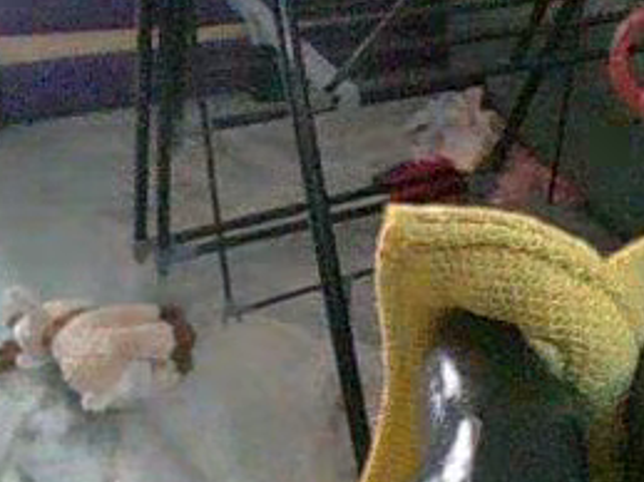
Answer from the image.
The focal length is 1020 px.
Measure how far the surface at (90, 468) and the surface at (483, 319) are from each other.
1.145 meters
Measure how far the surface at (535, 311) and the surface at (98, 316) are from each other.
1.221 meters
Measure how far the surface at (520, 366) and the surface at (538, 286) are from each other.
0.006 meters
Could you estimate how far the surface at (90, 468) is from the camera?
1.166 meters
